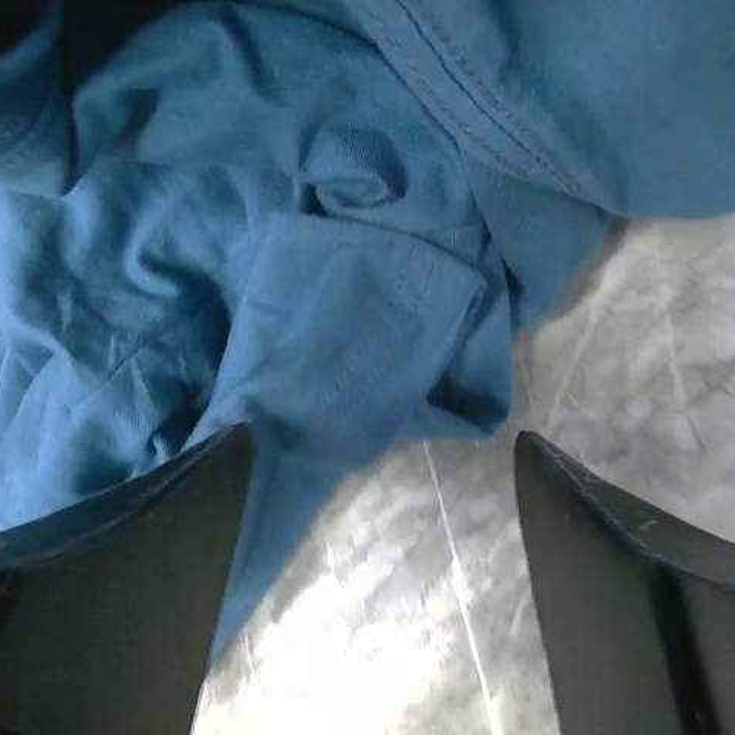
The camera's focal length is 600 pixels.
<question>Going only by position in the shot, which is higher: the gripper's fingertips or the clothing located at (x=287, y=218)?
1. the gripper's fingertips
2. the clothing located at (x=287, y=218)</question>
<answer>2</answer>
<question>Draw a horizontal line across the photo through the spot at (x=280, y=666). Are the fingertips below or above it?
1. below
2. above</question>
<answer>2</answer>
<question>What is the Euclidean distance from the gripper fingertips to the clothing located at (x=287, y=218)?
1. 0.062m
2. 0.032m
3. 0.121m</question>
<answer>1</answer>
